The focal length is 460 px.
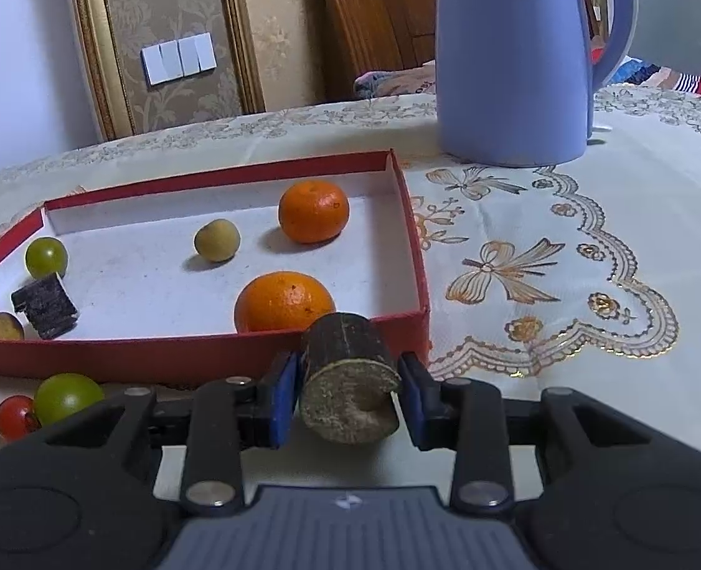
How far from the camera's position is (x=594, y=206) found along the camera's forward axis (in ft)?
0.965

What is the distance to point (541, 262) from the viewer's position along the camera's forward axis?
0.249 metres

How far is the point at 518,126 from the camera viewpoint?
0.360 metres

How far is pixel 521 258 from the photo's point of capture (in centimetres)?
25.6

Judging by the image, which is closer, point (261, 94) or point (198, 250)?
point (198, 250)

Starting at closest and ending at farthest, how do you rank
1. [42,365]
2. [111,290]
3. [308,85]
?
[42,365]
[111,290]
[308,85]

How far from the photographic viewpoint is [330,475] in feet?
0.523

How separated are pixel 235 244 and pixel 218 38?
936 millimetres

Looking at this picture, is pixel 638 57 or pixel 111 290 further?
pixel 638 57

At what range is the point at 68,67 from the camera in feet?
2.793

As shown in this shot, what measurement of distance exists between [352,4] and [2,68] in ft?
3.055

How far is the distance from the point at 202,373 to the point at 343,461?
75mm

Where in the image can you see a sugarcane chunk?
(349, 385)

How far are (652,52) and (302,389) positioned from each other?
3769 millimetres

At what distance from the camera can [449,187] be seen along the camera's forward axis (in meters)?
0.348

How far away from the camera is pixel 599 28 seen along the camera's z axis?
7.190ft

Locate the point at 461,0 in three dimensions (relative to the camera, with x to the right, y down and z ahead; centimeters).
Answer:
(9.6, -24.0, 33.3)

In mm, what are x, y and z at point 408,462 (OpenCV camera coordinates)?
(21, 65, 160)
